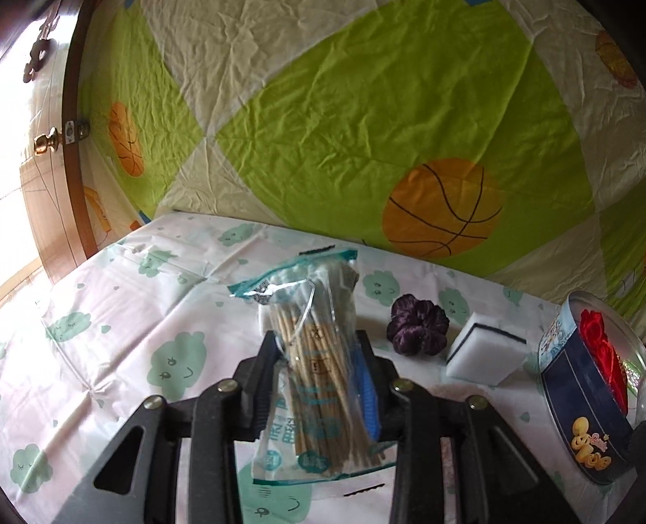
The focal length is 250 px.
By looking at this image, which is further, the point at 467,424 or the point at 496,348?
the point at 496,348

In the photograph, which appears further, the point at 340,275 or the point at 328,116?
the point at 328,116

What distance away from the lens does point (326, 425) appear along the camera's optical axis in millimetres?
83

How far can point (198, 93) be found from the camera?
25.8 cm

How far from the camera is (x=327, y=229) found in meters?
0.345

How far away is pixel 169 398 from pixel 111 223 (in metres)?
0.617

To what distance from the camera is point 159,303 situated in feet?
0.696

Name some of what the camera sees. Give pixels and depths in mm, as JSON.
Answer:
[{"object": "cloud-print tablecloth", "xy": [115, 322], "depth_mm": 178}, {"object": "purple scrunchie", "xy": [417, 326], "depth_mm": 193}, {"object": "white sponge block", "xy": [481, 351], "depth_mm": 154}]

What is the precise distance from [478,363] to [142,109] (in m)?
0.562

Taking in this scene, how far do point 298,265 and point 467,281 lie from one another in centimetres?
29.0

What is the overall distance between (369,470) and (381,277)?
0.243m

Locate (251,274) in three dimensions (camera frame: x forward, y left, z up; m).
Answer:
(0.275, 0.080, -0.014)

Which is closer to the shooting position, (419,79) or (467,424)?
(467,424)

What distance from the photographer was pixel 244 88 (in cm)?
24.6

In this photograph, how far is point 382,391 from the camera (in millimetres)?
77

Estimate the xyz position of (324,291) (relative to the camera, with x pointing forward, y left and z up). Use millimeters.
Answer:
(108, 0, -12)

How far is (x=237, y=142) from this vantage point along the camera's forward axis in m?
0.290

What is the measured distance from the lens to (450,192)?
25.7 centimetres
